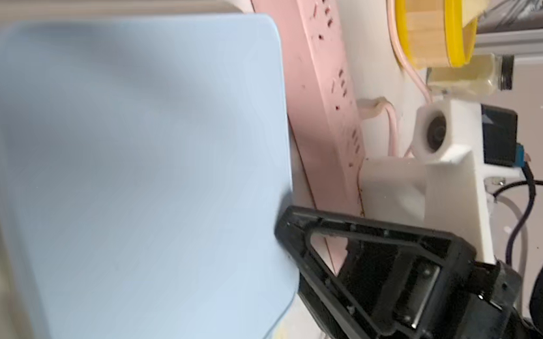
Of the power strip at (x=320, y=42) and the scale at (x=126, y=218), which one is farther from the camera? the power strip
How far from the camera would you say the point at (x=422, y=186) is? 28.5 cm
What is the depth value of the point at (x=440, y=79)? 60.6 cm
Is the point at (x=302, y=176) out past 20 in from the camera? nope
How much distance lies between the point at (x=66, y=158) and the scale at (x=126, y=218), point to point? 2.3 cm
